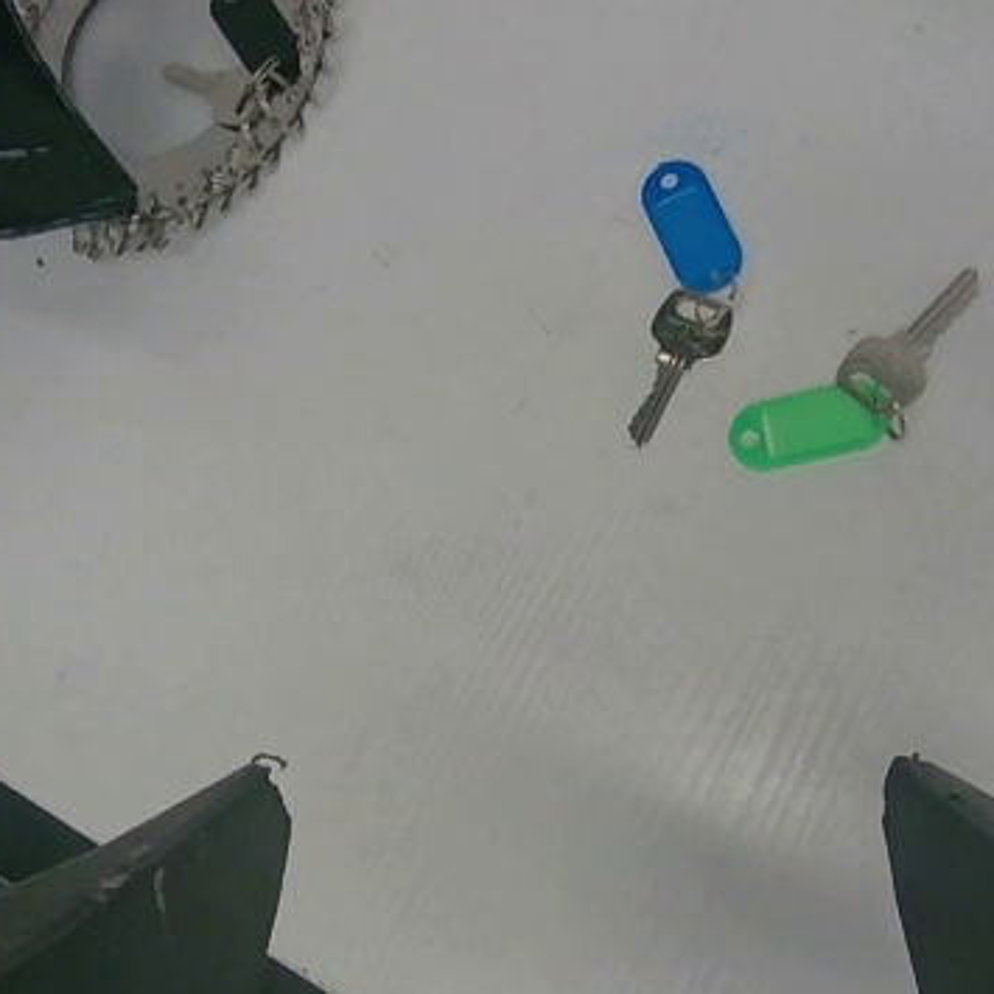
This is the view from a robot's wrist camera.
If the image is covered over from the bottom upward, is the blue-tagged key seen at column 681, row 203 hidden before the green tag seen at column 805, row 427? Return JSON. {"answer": "no"}
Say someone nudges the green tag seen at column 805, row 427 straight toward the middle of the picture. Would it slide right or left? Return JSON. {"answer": "left"}
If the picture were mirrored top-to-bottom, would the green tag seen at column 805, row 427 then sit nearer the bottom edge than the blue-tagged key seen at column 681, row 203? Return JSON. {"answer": "no"}
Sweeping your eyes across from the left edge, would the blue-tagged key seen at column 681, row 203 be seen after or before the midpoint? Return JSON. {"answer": "after"}
